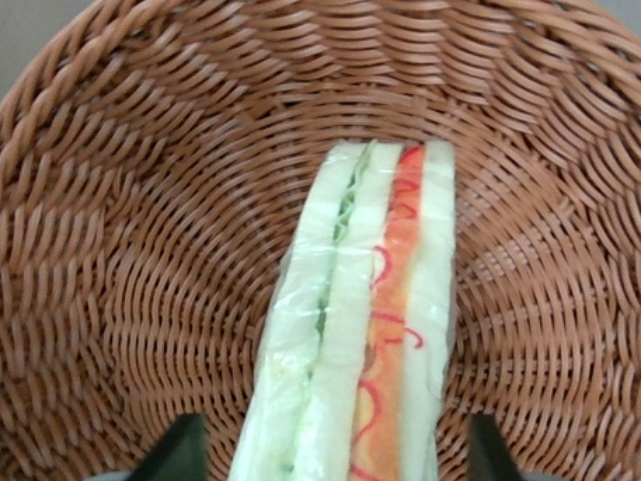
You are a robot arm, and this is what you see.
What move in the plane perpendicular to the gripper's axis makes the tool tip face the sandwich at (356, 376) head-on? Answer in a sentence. Before approaching the sandwich at (356, 376), the arm must first move 0.006 meters to the right and 0.027 meters up.
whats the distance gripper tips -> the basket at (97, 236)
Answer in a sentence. Measured at the fingertips, my distance to the basket at (97, 236) is 0.140 meters.
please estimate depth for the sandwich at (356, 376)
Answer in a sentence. From the lens, the sandwich at (356, 376) is about 0.136 meters away.
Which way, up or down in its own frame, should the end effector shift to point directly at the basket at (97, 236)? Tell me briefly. Move the gripper up.
